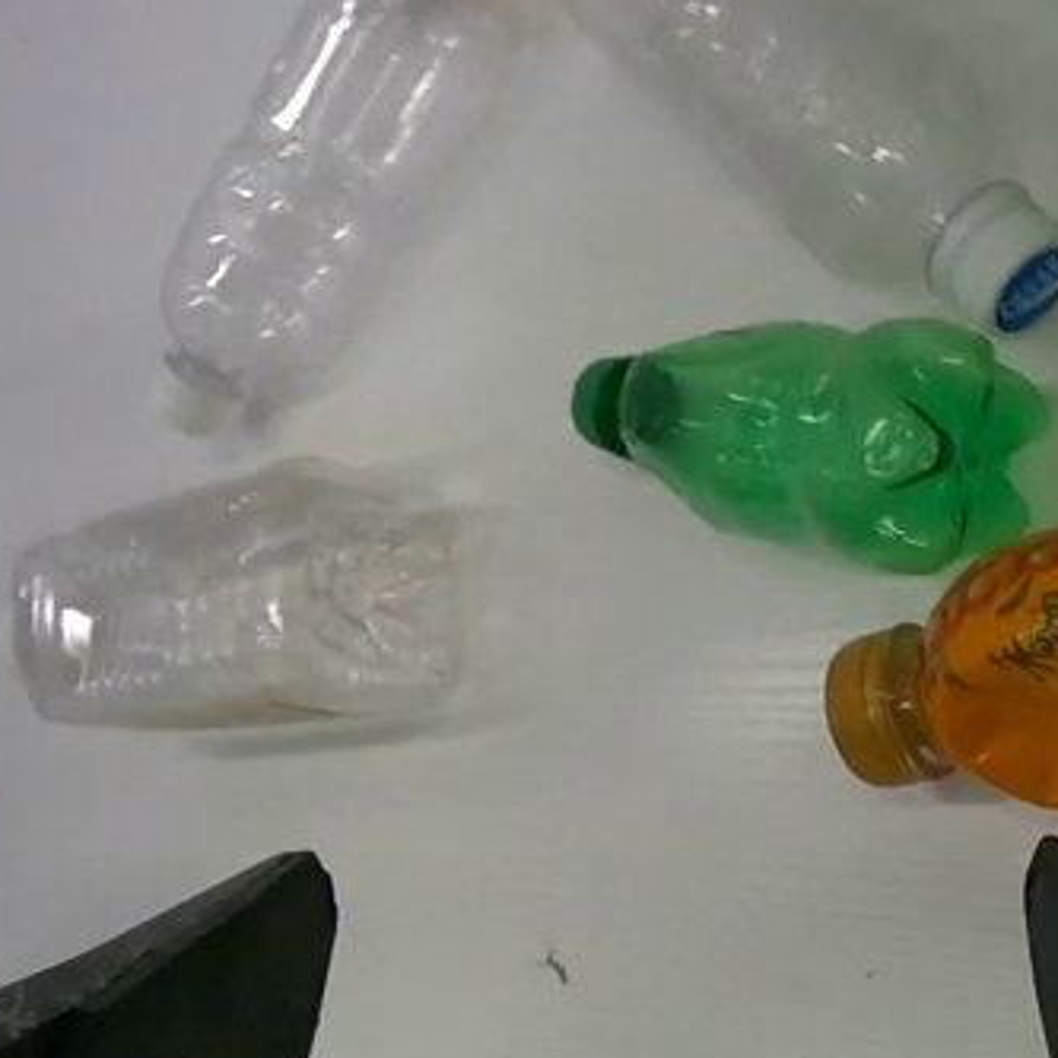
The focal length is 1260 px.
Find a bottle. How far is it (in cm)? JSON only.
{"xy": [830, 109], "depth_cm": 31.8}
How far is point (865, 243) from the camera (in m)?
0.32
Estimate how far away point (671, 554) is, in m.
0.40
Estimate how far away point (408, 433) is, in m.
0.48
